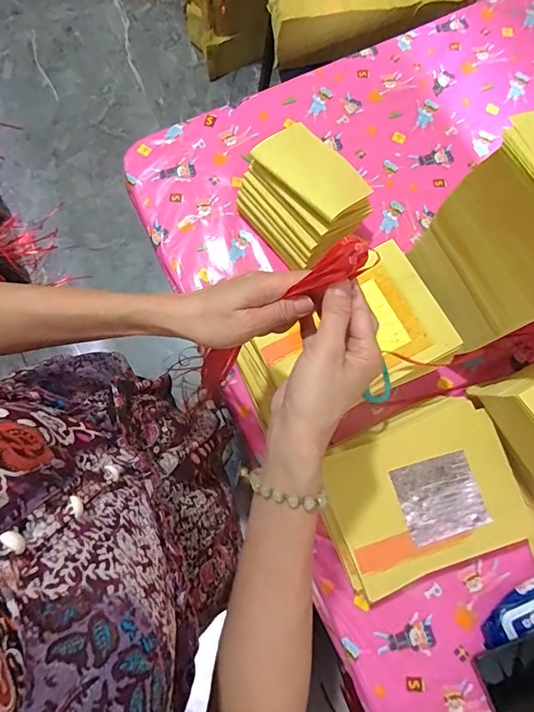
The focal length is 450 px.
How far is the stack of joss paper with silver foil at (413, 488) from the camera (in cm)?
59.2
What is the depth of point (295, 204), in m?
0.605
